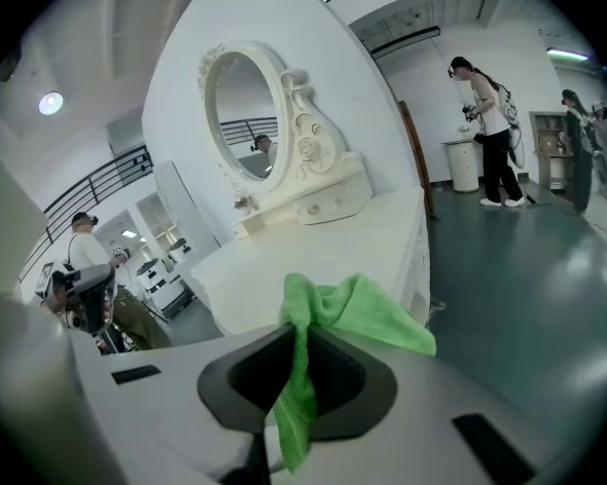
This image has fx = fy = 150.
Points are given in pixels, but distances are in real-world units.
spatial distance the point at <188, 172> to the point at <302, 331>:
176.4 centimeters
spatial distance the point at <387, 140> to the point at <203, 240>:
200.0 centimeters
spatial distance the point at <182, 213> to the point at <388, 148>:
203.5 centimeters
